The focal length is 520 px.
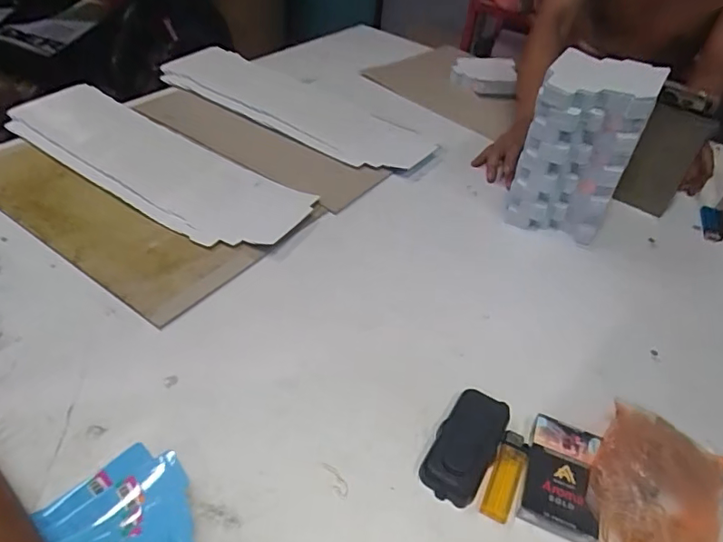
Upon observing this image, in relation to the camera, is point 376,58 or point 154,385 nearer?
point 154,385

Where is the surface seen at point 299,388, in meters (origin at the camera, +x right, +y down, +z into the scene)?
(-0.062, 0.117, 0.515)

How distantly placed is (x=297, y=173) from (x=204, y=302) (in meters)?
0.311

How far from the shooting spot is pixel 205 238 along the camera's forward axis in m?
0.640

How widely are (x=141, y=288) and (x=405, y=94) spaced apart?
2.230ft

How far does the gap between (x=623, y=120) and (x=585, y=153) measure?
0.056 metres

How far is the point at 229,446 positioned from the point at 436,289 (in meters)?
0.303

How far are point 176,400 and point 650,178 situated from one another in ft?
2.272

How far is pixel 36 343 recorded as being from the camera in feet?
1.664

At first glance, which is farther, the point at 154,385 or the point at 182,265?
the point at 182,265

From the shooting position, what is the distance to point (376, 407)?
1.636ft

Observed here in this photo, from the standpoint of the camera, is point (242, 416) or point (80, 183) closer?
point (242, 416)

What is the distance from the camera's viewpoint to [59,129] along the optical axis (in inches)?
29.47

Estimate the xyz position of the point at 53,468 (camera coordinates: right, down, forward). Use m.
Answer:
(-0.252, 0.162, 0.419)

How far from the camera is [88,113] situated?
78.8 cm

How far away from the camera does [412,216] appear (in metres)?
0.742

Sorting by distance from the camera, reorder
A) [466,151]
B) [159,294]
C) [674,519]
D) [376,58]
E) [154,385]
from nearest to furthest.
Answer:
[674,519], [154,385], [159,294], [466,151], [376,58]

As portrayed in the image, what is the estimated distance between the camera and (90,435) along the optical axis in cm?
44.1

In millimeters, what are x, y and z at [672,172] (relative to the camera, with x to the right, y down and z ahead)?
(435, -138, 723)

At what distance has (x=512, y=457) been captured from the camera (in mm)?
461

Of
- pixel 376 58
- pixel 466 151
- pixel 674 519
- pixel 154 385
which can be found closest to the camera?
pixel 674 519

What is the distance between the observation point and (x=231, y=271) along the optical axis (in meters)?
0.605

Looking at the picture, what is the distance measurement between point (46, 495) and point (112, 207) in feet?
1.213
